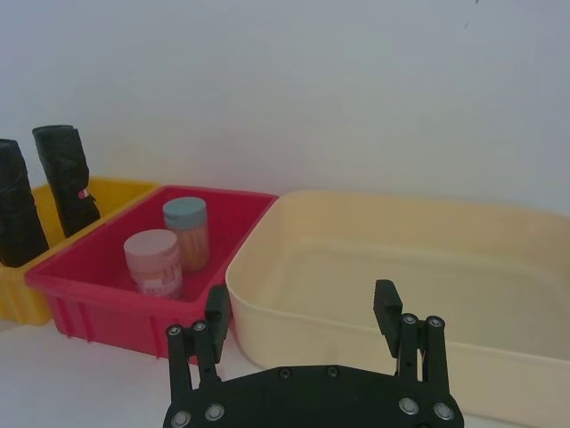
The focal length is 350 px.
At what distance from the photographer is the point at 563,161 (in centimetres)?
43.1

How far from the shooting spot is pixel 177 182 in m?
0.589

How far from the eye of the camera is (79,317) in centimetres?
31.9

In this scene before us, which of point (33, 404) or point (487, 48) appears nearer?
point (33, 404)

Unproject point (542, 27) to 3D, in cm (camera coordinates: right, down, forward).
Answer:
(28.3, -20.5, 38.3)

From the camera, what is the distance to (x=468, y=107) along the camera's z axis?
1.421 ft

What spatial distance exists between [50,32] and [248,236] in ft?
1.572

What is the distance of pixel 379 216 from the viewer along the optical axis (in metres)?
0.469

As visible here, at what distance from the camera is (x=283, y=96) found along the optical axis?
1.595 feet

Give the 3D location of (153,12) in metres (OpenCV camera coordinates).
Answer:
(-0.184, -0.280, 0.486)

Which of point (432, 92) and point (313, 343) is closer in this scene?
point (313, 343)

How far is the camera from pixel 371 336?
236 mm

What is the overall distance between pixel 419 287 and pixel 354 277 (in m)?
0.075

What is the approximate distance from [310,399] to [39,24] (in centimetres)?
67.4

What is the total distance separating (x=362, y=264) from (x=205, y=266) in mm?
200

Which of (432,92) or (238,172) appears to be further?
(238,172)

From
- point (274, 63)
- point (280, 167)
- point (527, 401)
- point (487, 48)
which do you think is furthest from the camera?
point (280, 167)

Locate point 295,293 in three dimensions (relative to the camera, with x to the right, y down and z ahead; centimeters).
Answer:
(1.1, 9.1, 39.9)

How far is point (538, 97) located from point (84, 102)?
651 mm

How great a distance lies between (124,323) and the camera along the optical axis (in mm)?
306

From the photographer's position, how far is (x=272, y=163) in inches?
20.90

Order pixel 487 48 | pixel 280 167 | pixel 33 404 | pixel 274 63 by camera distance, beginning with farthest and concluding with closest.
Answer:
1. pixel 280 167
2. pixel 274 63
3. pixel 487 48
4. pixel 33 404

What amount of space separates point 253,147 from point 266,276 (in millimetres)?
210
